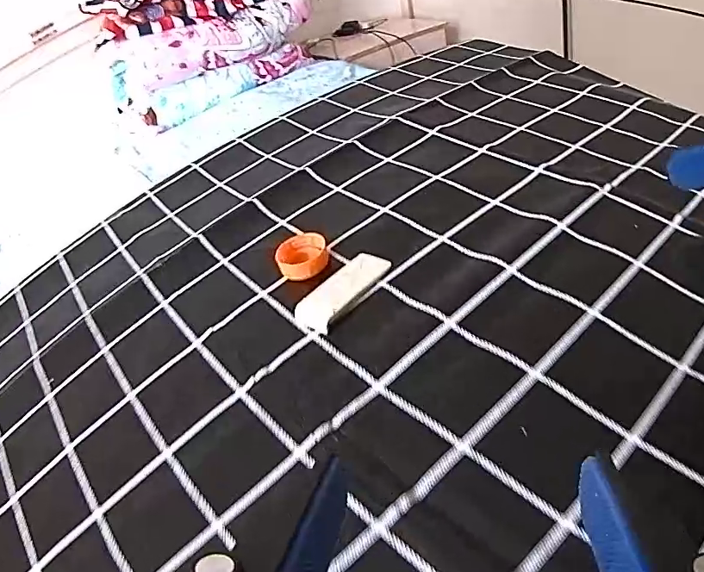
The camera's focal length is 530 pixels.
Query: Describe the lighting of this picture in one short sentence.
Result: The scene is brightly lit, with the left side washed out to white.
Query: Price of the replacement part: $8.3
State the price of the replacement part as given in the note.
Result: $8.3
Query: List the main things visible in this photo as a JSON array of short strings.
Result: ["orange round cap", "white oblong item", "black cloth with white grid lines", "folded colourful bedding", "bedside table", "blue gripper fingers"]
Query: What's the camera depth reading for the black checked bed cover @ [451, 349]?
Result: 24.3 centimeters.
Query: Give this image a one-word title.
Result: Bedroom
